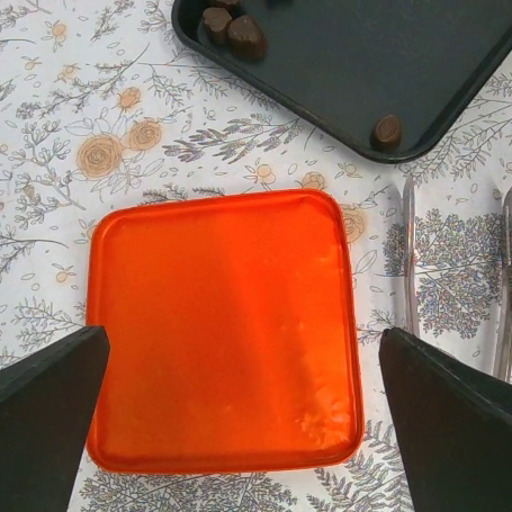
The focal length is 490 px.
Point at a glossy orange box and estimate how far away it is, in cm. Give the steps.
Pixel: (219, 303)
Edge pixels: (208, 199), (228, 472)
Size in the image = sqrt((228 - 208)^2 + (472 - 199)^2) = 274 px
True size ≈ 19.1 cm
Depth = focal length * true size / size in the image = 490 * 19.1 / 274 = 34.2 cm
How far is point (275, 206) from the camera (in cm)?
35.4
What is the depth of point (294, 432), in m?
0.31
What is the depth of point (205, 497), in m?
0.31
